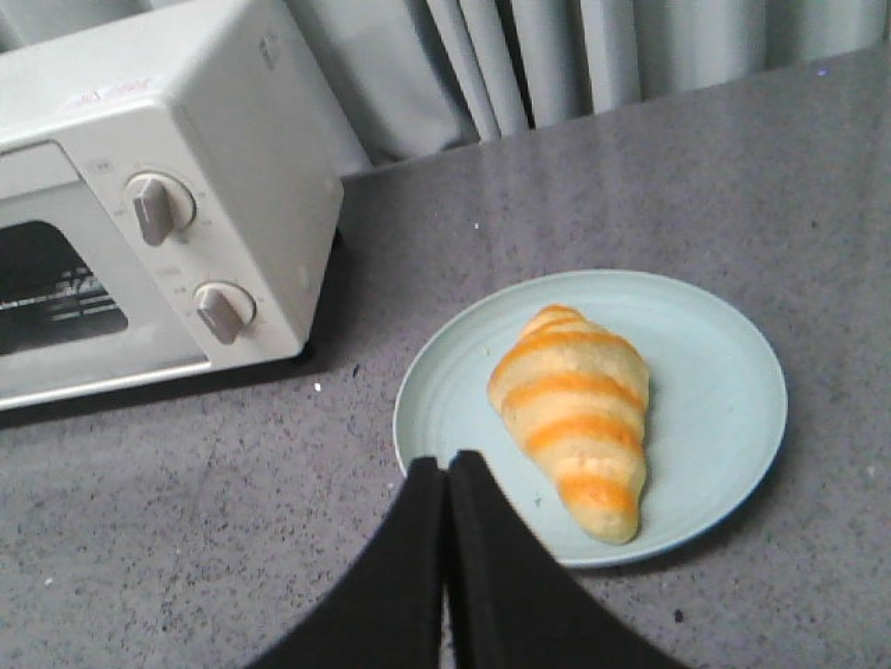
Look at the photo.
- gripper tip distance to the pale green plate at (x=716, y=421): 11 inches
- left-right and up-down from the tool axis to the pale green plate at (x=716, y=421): 5 inches to the right, 4 inches down
